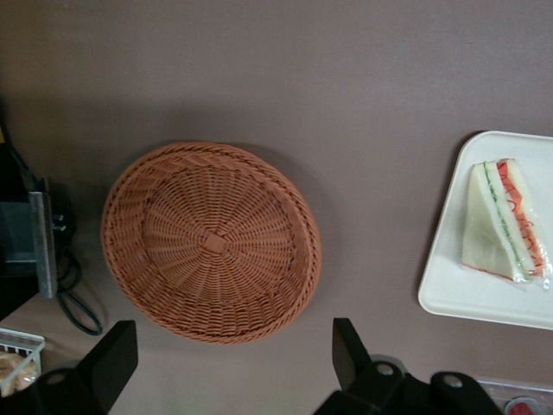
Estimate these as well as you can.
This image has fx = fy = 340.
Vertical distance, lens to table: 43.4 centimetres
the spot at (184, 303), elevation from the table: 2.1 centimetres
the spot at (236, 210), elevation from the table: 1.6 centimetres
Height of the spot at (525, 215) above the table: 2.8 centimetres
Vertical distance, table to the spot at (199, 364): 0.0 centimetres
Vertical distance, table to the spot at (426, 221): 0.0 centimetres
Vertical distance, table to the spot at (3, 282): 7.8 centimetres
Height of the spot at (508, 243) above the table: 4.4 centimetres
